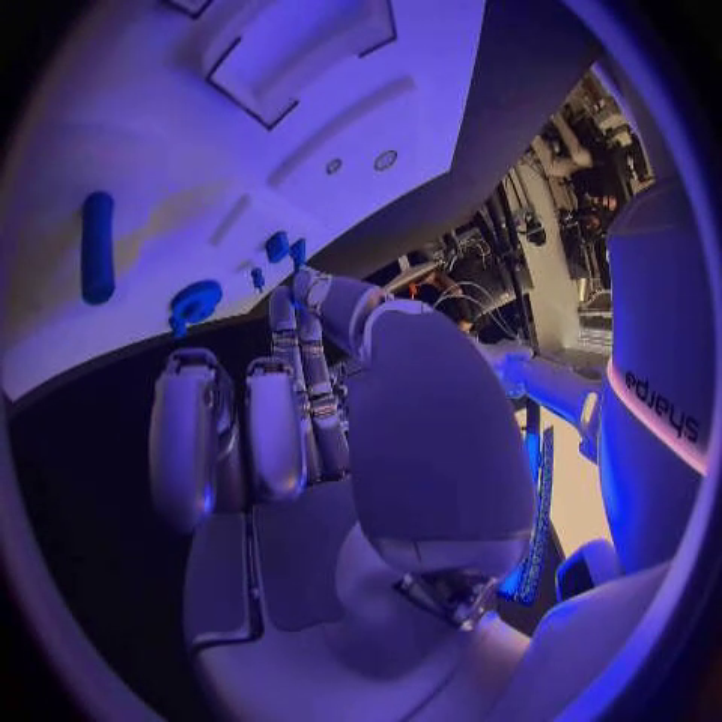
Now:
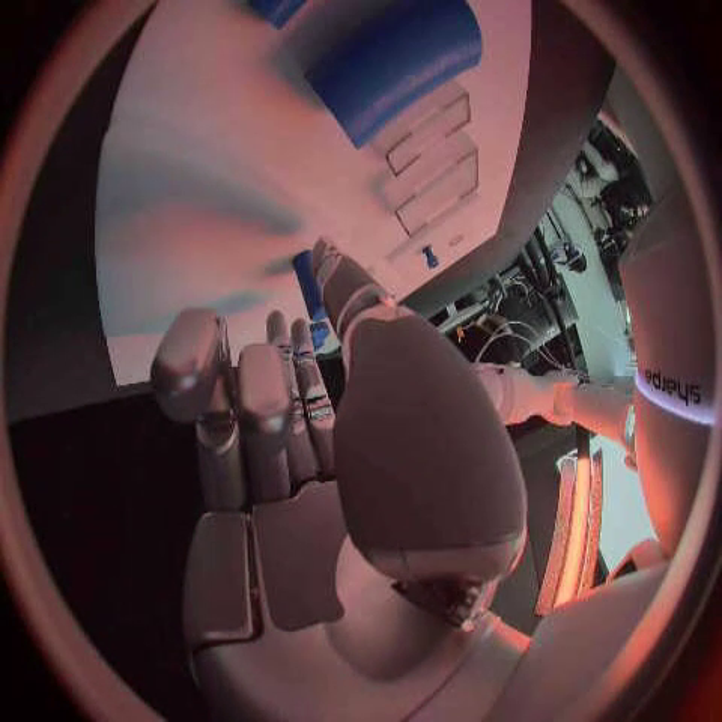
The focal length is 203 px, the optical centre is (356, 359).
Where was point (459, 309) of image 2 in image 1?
[412, 264]
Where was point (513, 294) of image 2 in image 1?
[469, 254]
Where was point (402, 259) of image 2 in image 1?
[298, 186]
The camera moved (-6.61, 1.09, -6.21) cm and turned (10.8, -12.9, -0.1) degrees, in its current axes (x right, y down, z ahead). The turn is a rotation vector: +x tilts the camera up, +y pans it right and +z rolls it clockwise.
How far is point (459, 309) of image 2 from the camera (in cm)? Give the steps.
In image 1: (412, 264)
Lens distortion: too large to triangulate
Estimated depth ≈ 155.5 cm
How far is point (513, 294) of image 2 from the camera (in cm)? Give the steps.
In image 1: (469, 254)
Lens distortion: too large to triangulate
Estimated depth ≈ 111.7 cm
